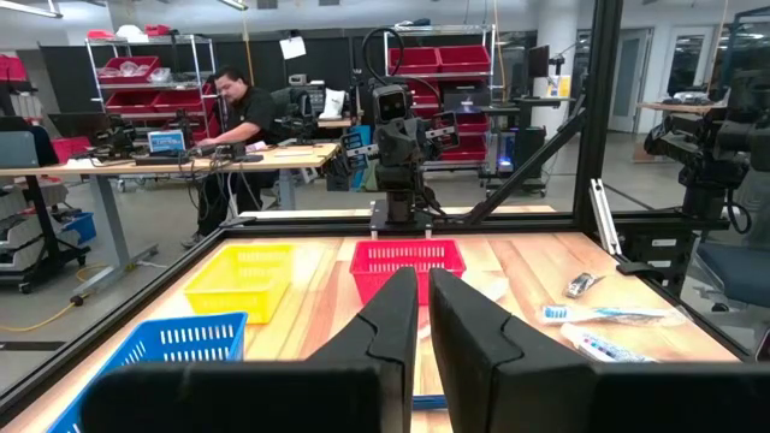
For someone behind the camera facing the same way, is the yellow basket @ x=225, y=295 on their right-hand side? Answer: no
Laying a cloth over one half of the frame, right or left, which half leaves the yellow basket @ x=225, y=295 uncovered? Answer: right
